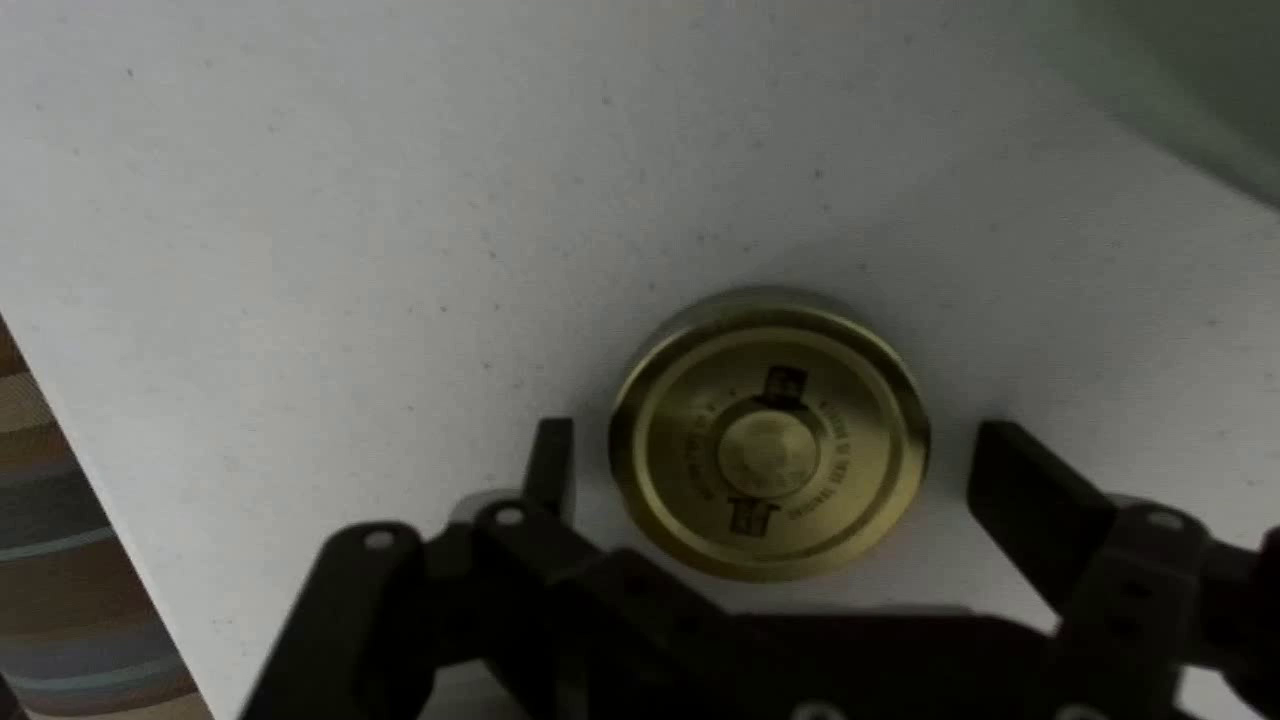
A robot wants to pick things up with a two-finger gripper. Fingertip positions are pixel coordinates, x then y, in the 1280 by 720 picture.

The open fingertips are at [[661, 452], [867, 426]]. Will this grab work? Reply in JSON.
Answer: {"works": false, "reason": "too_narrow"}

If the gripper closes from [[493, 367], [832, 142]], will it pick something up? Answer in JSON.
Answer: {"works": false, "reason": "misses"}

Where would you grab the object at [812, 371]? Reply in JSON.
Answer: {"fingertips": [[564, 464], [977, 412]]}

